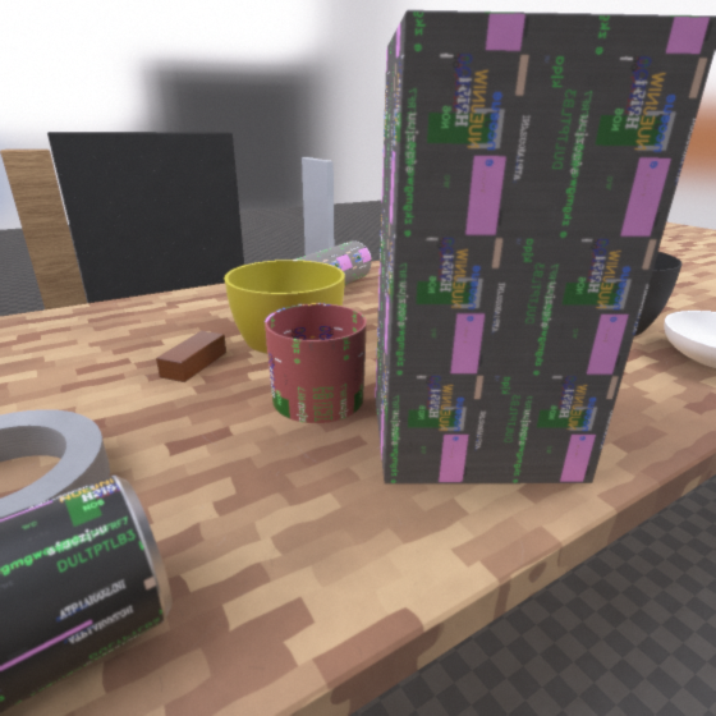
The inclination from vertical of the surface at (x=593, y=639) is 90 deg.
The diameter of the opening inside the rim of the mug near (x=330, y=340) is 7.2cm.
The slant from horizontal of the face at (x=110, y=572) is 54 deg.
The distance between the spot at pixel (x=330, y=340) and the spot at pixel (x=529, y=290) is 13.8cm.
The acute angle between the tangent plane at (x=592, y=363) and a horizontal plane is 90 deg.
